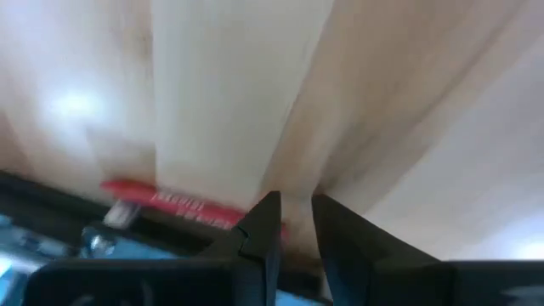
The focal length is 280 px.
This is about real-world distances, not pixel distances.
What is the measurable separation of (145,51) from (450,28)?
82 millimetres

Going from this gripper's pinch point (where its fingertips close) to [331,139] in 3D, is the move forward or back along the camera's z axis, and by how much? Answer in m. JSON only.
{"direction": "back", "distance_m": 0.019}

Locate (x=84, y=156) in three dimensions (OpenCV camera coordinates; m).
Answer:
(-0.084, 0.001, 0.123)

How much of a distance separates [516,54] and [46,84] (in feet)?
0.470

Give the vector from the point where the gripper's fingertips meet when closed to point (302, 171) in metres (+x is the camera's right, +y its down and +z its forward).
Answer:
(0.000, -0.012, -0.007)

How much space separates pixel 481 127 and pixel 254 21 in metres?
0.069

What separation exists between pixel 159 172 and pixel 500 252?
0.467ft

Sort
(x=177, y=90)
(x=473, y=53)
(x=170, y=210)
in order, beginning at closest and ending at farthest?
(x=473, y=53)
(x=177, y=90)
(x=170, y=210)

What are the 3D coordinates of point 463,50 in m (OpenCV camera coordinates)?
(0.046, -0.025, 0.066)

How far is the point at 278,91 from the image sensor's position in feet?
0.272

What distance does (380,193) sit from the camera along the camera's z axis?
101 millimetres

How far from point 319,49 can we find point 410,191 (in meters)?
0.060

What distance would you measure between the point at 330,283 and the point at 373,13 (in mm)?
78

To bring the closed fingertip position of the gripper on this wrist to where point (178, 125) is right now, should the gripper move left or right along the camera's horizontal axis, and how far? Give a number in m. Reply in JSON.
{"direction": "left", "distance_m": 0.045}

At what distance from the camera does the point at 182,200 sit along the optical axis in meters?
0.127

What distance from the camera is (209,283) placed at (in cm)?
3.6

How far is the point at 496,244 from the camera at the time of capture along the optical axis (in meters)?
0.106

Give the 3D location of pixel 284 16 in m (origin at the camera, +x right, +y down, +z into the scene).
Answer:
(0.003, -0.034, 0.069)

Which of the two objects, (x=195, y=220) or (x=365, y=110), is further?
(x=195, y=220)

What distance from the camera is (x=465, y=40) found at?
2.53 inches

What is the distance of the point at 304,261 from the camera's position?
0.467ft

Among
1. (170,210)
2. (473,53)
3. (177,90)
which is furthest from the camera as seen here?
(170,210)

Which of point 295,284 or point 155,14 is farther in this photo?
point 295,284

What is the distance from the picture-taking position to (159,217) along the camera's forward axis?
14.1 cm

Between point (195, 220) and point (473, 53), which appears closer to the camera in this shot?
point (473, 53)

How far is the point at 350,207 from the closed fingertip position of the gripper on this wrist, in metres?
0.020

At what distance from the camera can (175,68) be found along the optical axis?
85 millimetres
